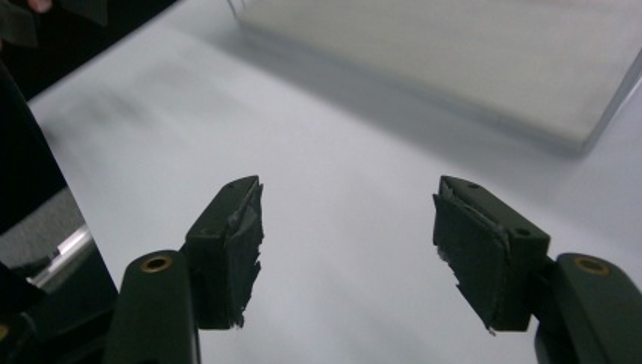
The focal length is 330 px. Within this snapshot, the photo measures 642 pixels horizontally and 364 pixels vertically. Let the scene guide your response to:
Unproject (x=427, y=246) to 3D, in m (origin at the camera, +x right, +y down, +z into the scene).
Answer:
(0.067, 0.040, 0.205)

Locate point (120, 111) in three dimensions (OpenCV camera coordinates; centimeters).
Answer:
(-23.6, -8.3, 38.6)

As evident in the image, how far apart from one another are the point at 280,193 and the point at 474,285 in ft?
0.62

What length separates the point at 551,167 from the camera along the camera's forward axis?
211mm

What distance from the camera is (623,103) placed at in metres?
0.21

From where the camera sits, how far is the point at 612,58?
22.6cm

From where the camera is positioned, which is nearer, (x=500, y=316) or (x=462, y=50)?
(x=500, y=316)

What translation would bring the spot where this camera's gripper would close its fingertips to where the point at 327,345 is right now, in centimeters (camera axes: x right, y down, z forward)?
(-0.5, 8.8, 7.7)

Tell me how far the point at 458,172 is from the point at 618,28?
16.2 centimetres

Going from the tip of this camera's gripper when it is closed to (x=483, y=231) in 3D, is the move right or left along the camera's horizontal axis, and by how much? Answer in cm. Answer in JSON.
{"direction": "right", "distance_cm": 2.9}

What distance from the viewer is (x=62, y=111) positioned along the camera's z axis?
421 millimetres

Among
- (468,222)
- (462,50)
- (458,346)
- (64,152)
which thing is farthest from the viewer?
(64,152)

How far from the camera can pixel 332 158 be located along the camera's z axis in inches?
10.36

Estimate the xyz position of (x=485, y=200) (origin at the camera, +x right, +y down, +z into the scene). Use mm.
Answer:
(42, 5, 84)

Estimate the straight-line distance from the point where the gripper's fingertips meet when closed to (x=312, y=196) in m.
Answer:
0.14

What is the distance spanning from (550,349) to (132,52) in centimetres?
55.1

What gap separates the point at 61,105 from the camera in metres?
0.43

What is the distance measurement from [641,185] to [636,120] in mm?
51

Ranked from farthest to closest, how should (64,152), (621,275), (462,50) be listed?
(64,152), (462,50), (621,275)

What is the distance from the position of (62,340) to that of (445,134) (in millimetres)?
316

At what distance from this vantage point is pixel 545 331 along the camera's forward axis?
66mm

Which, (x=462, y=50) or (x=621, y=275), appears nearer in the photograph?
(x=621, y=275)

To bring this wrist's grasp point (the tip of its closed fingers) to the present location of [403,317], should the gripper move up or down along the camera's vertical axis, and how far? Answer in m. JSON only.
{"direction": "down", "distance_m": 0.071}

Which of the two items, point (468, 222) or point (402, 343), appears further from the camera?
point (402, 343)

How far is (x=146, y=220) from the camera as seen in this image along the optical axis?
27.8 centimetres

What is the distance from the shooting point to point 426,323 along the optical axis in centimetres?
18.2
